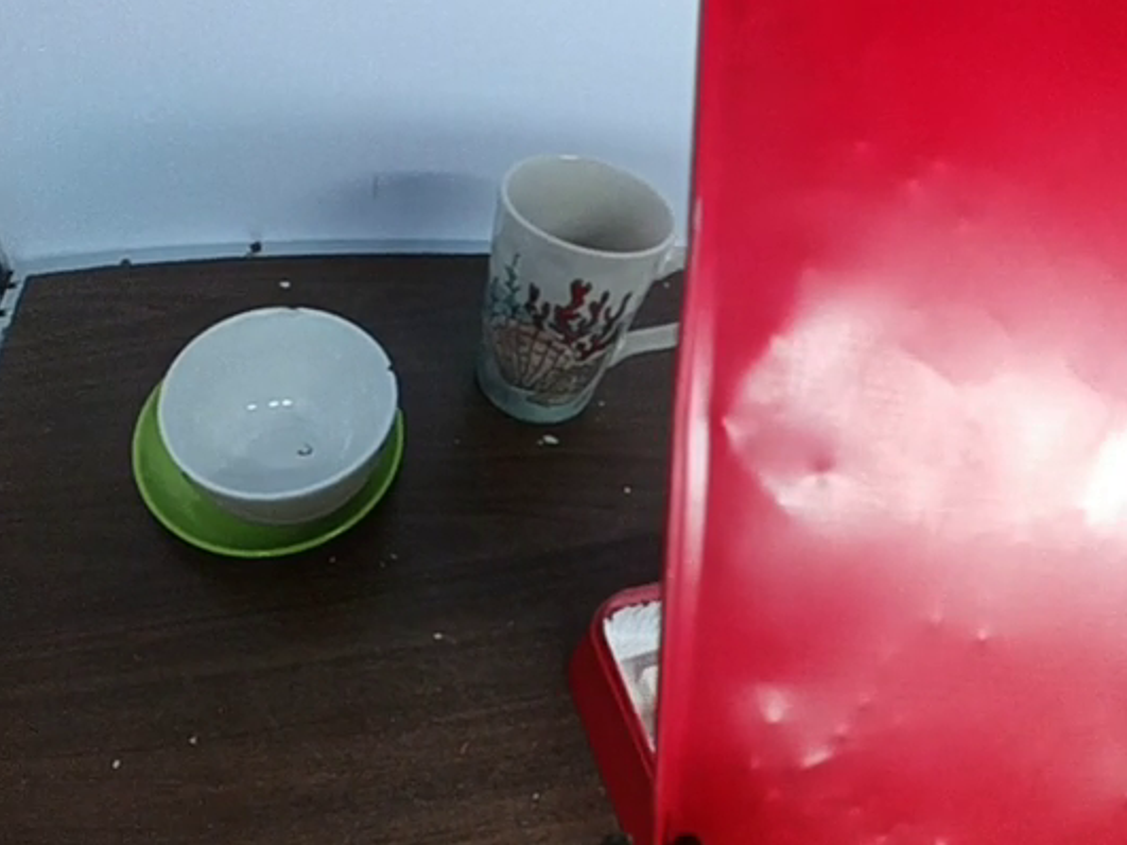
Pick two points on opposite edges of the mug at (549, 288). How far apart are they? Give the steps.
Physical size ~ 8.2 cm
Endpoints: (487, 280), (643, 302)
Apparent size = sqrt((643 - 487)**2 + (302 - 280)**2) = 158 px
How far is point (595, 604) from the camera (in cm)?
37.2
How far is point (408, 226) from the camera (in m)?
0.492
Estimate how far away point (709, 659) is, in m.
0.090
